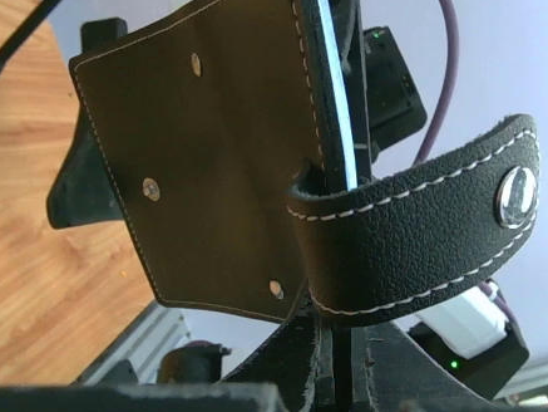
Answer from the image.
1. The spot at (92, 354) nearer to the lens than the spot at (241, 34)?
no
2. What's the depth to the spot at (38, 127)?
Somewhere near 66.1 cm.
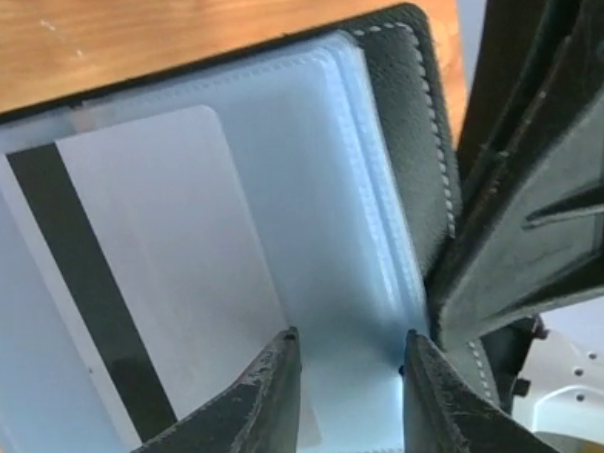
3. What's the depth to the spot at (258, 242)?
Somewhere near 13.4 cm.
